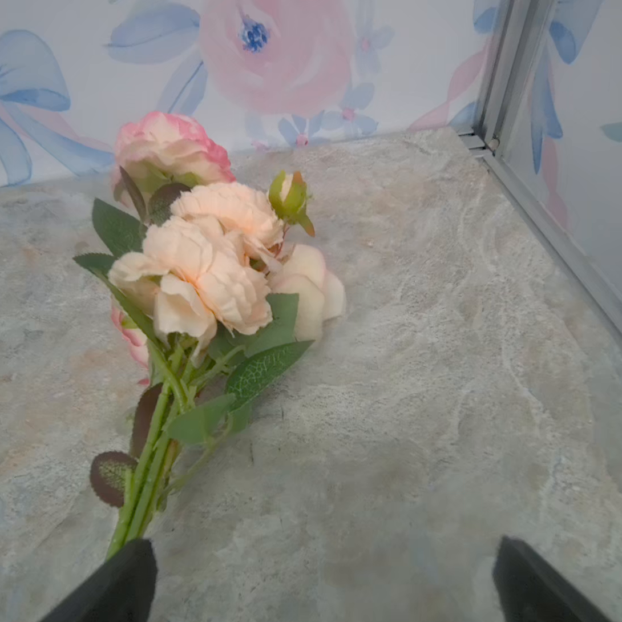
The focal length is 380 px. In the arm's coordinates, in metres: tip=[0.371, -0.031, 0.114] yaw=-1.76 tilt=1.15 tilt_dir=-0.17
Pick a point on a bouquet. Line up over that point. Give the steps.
Bouquet: at (226, 298)
Going straight down, the gripper lands at: (341, 614)
Offset right in the image: about -0.052 m
Offset up in the image: about 0.108 m
Image right, in the arm's axes = (cos(yaw), sin(yaw)) = (cos(-1.76), sin(-1.76)) = (-0.188, -0.982)
Image up, in the arm's axes = (-sin(yaw), cos(yaw)) = (0.982, -0.188)
Move = offset right * image right + offset up * image up = -0.052 * (-0.188, -0.982) + 0.108 * (0.982, -0.188) = (0.116, 0.031) m
Goal = tip + move = (0.371, -0.031) + (0.116, 0.031) = (0.487, 0.000) m
Length of the move = sqrt(0.116^2 + 0.031^2) = 0.120 m
Lined up to begin with (within 0.02 m)? 0.120 >= 0.02, so no
